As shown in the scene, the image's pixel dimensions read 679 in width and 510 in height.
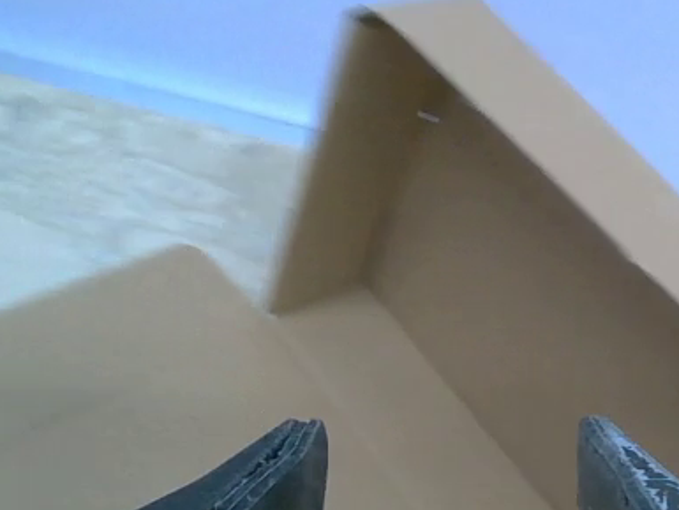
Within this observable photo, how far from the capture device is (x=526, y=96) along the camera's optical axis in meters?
0.258

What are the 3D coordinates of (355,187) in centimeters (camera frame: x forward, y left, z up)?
(35.8, -0.9, 3.1)

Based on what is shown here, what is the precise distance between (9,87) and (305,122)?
6.88 inches

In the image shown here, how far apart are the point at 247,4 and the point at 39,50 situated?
0.141m

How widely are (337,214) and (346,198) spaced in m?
0.012

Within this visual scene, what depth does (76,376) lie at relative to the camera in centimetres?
37.7

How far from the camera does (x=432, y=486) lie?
0.367 metres

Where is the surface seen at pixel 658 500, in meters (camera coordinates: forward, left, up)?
(0.091, -0.041, -0.032)

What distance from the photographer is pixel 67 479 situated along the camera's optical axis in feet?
1.130

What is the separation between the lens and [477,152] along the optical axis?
0.322 metres

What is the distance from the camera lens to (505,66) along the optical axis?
0.266 meters

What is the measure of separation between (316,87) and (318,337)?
18.9 centimetres

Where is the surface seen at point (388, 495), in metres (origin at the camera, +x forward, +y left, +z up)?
(0.361, -0.024, -0.115)

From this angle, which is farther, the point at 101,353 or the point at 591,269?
the point at 101,353

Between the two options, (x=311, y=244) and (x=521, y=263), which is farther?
(x=311, y=244)

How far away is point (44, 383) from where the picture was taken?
0.372 m

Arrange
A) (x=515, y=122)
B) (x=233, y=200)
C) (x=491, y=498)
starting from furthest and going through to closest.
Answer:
(x=233, y=200), (x=491, y=498), (x=515, y=122)

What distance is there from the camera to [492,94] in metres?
0.252

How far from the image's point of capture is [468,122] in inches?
12.63

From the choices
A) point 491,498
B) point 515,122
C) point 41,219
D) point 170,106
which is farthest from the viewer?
point 170,106

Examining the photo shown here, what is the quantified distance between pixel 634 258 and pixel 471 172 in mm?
123

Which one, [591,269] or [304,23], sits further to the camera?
[304,23]

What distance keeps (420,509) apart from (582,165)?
0.198m
